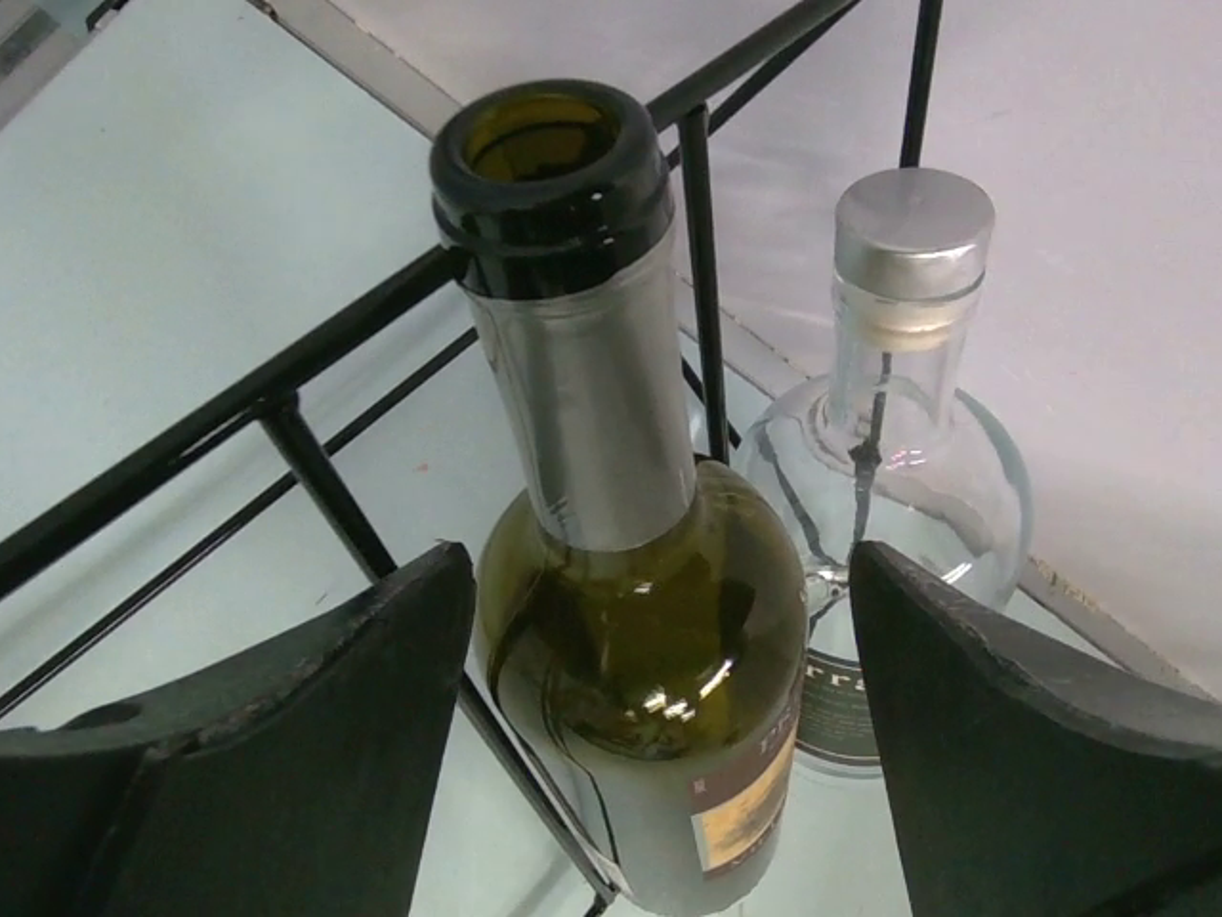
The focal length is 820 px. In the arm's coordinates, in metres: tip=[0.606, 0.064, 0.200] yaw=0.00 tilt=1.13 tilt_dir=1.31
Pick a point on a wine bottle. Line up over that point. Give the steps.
Wine bottle: at (640, 648)
Going straight down, the gripper lands at: (649, 557)
Offset right in the picture ≈ 0.002 m
Offset up in the picture ≈ -0.016 m
Picture right, in the arm's axes = (cos(yaw), sin(yaw)) = (cos(0.00), sin(0.00)) = (1.000, 0.000)
Picture up, in the arm's axes = (-sin(yaw), cos(yaw)) = (0.000, 1.000)
Move = offset right × picture right + offset up × picture up = 0.002 × (1.000, 0.000) + (-0.016) × (0.000, 1.000) = (0.002, -0.016) m
Goal = tip + move = (0.606, 0.064) + (0.002, -0.016) = (0.608, 0.048) m
Distance to move = √(0.002² + (-0.016)²) = 0.016 m
Already lined up (within 0.02 m)? 0.016 < 0.02, so yes
